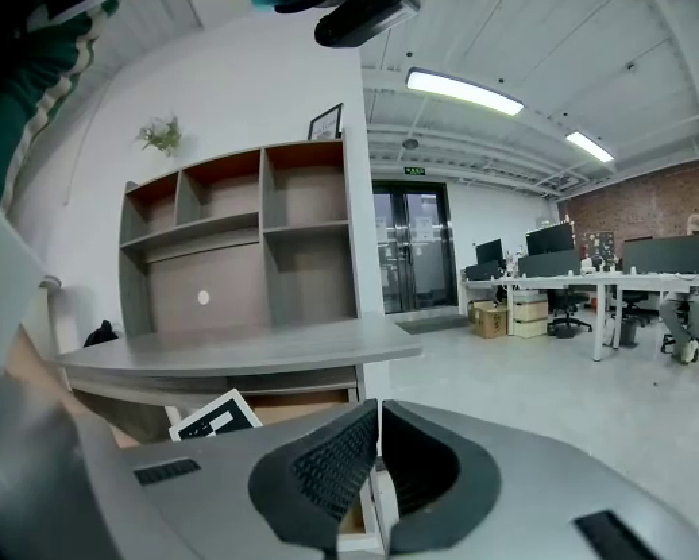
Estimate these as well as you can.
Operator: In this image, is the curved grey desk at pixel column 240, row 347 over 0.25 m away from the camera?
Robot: yes
